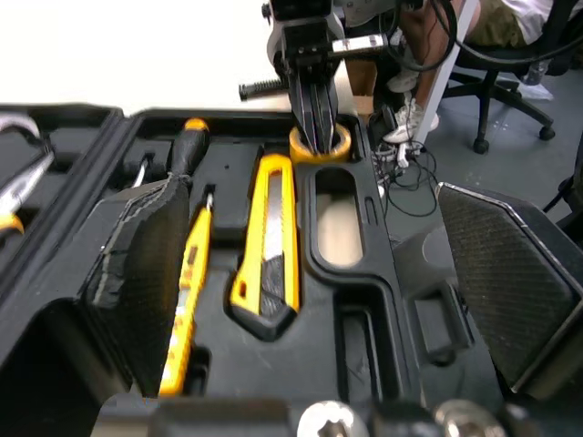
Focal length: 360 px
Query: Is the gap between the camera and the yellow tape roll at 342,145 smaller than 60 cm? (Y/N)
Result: Y.
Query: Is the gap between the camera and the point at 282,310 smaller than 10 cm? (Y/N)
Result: N.
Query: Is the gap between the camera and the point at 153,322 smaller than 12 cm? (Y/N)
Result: Y.
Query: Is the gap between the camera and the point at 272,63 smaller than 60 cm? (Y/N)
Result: Y.
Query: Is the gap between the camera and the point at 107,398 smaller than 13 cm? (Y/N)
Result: Y.
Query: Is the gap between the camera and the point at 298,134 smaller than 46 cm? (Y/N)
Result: Y.
